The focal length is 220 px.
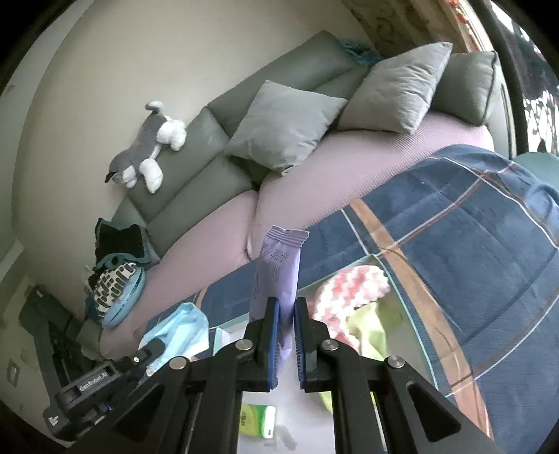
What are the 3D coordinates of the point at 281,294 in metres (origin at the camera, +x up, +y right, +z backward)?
(-0.026, -0.001, -0.112)

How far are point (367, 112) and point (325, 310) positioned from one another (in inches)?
22.40

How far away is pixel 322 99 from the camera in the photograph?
642 mm

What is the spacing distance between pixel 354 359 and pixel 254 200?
2.842 ft

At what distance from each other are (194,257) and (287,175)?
1.420ft

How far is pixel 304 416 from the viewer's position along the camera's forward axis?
0.635 ft

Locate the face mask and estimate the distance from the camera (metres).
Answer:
(182, 328), 0.197 metres

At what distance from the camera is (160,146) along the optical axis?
0.967 meters

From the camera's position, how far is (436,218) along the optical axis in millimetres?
252

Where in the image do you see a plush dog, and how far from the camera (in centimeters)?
(147, 147), 93.3 centimeters

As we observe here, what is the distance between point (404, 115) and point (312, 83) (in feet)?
1.975

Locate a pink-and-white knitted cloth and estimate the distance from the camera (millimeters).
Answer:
[349, 293], 233 millimeters

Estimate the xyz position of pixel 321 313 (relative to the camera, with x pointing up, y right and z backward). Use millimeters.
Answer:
(-76, 44, -233)

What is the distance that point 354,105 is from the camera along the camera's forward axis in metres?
0.561

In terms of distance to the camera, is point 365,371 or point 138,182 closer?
point 365,371

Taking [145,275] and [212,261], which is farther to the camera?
[145,275]

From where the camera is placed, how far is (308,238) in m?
0.417

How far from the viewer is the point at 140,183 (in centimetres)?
104.5

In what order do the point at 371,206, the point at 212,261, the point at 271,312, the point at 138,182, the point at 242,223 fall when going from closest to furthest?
the point at 271,312, the point at 371,206, the point at 212,261, the point at 242,223, the point at 138,182

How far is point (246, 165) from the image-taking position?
94.5 cm

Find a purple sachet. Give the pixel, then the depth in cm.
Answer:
(278, 269), 11.6 cm
